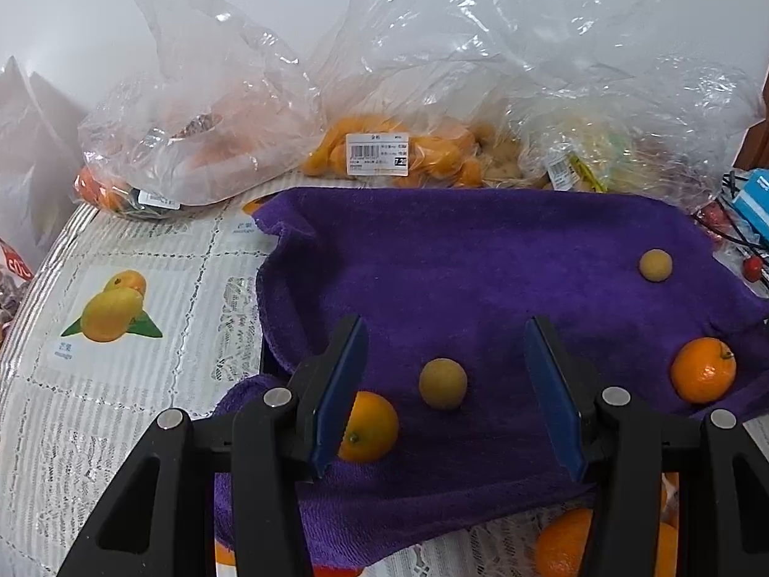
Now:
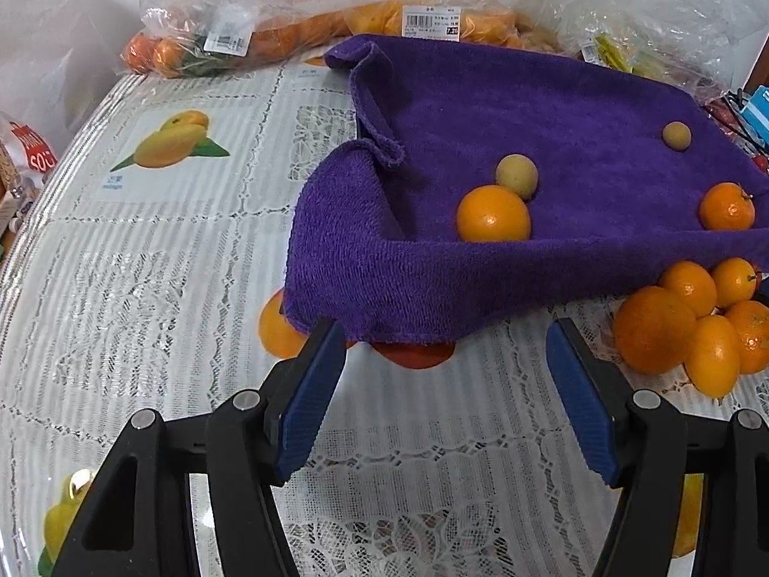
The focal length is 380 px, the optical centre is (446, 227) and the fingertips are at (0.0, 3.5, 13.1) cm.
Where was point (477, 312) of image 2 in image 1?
[387, 547]
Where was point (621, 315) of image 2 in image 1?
[544, 537]
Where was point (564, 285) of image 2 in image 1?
[480, 518]
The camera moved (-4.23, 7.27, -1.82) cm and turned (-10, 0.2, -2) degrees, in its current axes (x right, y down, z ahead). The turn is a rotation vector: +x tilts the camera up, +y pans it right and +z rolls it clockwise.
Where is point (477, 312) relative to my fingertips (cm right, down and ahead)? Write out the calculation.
Match in image 1: (387, 547)
Lens distortion: too large to triangulate
Depth by eye ~ 14.5 cm
Right of the camera = (x - centre x) * depth / focal length = (477 - 446) * 14.5 / 380 = 1.2 cm
Down from the camera = (y - centre y) * depth / focal length = (312 - 227) * 14.5 / 380 = 3.2 cm
Offset = (right, down, depth) - fingertips = (1.2, 3.2, 14.5) - (0.0, 3.5, 13.1) = (1.2, -0.3, 1.4) cm
Between the fingers? maybe
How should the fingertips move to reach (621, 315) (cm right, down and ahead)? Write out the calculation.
Match in image 1: (544, 537)
Lens distortion: too large to triangulate
Depth by eye ~ 15.5 cm
Right of the camera ~ 7.8 cm
Down from the camera ~ 3.9 cm
Offset = (right, down, depth) - fingertips = (7.8, 3.9, 15.5) - (0.0, 3.5, 13.1) = (7.8, 0.4, 2.4) cm
Between the fingers? no
